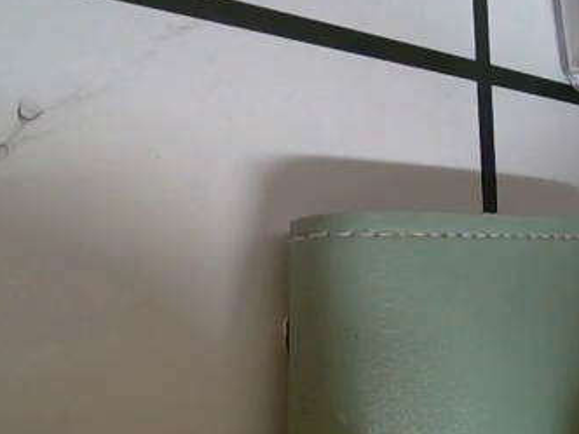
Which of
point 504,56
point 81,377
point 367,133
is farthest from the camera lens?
point 504,56

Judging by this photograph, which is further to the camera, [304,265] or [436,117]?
[436,117]

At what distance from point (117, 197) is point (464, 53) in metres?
0.071

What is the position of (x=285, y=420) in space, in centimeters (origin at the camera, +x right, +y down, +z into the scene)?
(-0.1, 2.9, 9.7)

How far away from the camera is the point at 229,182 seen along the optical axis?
3.85 inches

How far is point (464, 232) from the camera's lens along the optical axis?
10.0 centimetres

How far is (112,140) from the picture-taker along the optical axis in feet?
0.295

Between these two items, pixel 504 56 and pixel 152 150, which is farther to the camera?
pixel 504 56

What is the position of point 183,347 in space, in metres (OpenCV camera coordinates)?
(-0.014, 0.017, 0.091)

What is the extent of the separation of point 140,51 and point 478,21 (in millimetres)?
67

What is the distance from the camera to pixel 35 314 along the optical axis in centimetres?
8.2

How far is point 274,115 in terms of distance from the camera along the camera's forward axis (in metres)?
0.103

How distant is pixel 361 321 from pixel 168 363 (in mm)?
26

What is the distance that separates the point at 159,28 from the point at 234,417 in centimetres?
5.4

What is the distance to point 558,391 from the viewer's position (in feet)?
0.344

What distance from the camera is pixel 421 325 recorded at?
3.73 inches

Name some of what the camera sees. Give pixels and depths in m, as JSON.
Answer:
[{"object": "leather", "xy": [470, 361], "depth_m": 0.097}]

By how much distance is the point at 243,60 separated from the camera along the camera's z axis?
3.99 inches
